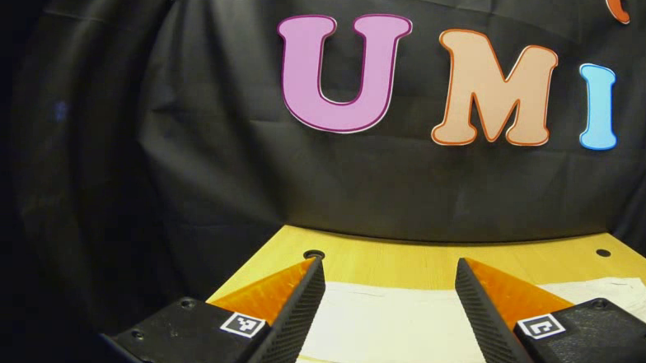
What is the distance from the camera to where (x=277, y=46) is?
20.53 inches

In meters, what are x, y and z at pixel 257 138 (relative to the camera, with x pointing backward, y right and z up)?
(-0.632, -0.165, 0.113)

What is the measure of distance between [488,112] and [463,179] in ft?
0.630

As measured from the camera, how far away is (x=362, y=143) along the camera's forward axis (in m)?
0.577

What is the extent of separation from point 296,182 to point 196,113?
338mm

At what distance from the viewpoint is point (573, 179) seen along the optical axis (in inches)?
18.25

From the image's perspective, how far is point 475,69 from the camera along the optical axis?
438 mm

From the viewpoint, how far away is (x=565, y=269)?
41.8 centimetres

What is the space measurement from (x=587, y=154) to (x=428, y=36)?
561 mm

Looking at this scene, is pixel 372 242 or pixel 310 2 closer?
pixel 310 2

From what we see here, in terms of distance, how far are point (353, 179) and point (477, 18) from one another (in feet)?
1.681

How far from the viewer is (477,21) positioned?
15.26 inches

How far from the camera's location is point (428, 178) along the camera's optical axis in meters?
0.577

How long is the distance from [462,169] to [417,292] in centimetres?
33.6

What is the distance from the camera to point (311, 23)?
477 millimetres

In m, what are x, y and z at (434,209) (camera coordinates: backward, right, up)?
(-0.608, 0.271, -0.085)

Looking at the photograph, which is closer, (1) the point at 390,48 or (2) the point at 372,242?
(1) the point at 390,48

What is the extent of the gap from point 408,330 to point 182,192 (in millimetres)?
688

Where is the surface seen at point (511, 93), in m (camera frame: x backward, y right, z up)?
(-0.434, 0.402, 0.213)

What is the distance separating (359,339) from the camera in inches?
14.54
